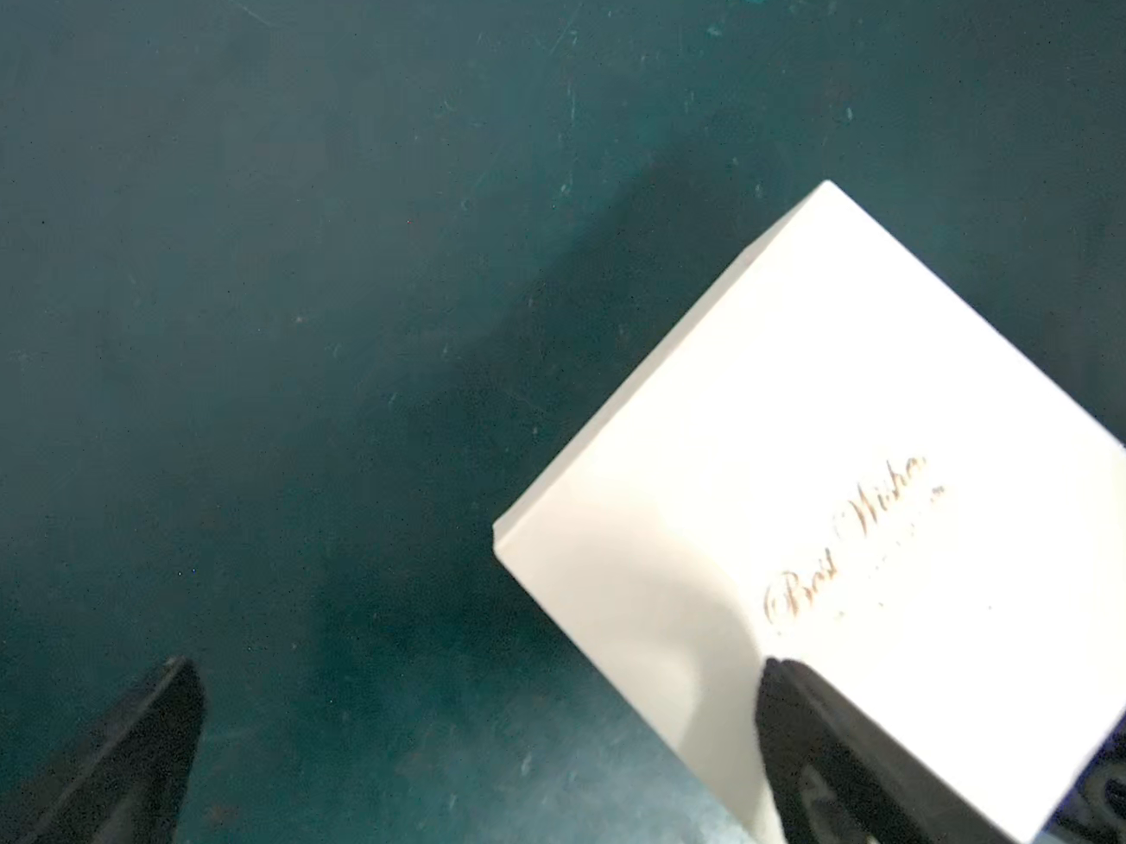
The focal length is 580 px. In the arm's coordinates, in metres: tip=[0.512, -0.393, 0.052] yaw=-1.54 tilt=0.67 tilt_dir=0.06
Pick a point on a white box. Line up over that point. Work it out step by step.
White box: pixel (838, 468)
Going straight down, the gripper lands at: (491, 646)
Offset right in the image ≈ 0.060 m
Offset up in the image ≈ 0.035 m
Image right, in the arm's axes = (cos(yaw), sin(yaw)) = (cos(-1.54), sin(-1.54)) = (0.031, -1.000)
Image up, in the arm's axes = (-sin(yaw), cos(yaw)) = (1.000, 0.031)
Move = offset right * image right + offset up * image up = 0.060 * (0.031, -1.000) + 0.035 * (1.000, 0.031) = (0.037, -0.059) m
Goal = tip + move = (0.512, -0.393) + (0.037, -0.059) = (0.549, -0.452) m
Distance to move = sqrt(0.037^2 + (-0.059)^2) = 0.070 m
Already lined up (within 0.02 m)? 0.070 >= 0.02, so no
